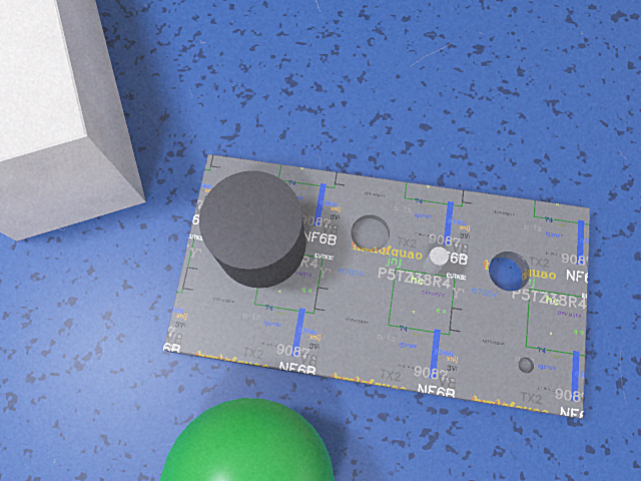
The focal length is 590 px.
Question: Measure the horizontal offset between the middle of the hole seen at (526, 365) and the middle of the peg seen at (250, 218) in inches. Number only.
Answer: 5.2

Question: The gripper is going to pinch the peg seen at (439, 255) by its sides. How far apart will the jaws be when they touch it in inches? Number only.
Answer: 0.3

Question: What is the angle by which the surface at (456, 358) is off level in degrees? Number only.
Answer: 0

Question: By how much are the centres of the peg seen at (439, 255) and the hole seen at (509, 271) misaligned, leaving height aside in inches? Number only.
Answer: 1.4

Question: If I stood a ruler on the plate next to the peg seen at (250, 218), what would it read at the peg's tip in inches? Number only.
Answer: 1.5

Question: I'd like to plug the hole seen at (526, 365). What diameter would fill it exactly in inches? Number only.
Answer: 0.3

